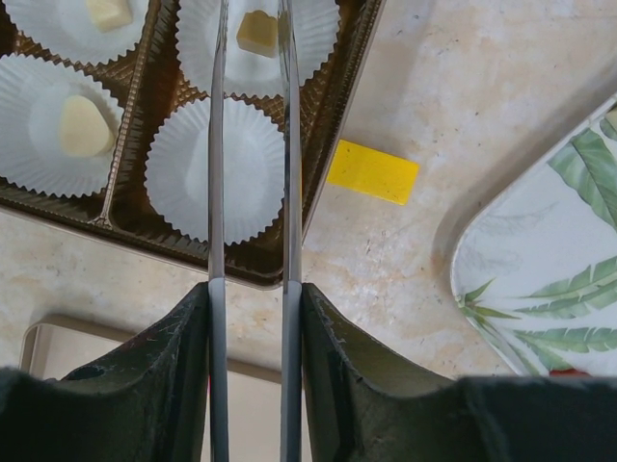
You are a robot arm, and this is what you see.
Find the depth of the yellow block located at 371,172. I need it in millimetres. Answer in a sentence.
It's 233 millimetres away.

Find the depth of the spot at 195,229. I need it in millimetres. Answer in a sentence.
It's 229 millimetres away.

Find the depth of the cup located at 251,168. I need it in millimetres. Answer in a sentence.
It's 239 millimetres away.

Find the depth of the spot at 375,361. I need it in millimetres. Answer in a sentence.
It's 83 millimetres away.

Find the depth of the spot at 551,172. I need it in millimetres. Answer in a sentence.
It's 261 millimetres away.

Find the depth of the spot at 432,213. I need it in millimetres. Answer in a sentence.
It's 265 millimetres away.

Which of the spot at 333,345 and the spot at 599,231 is the camera farther from? Answer in a sentence.
That would be the spot at 599,231.

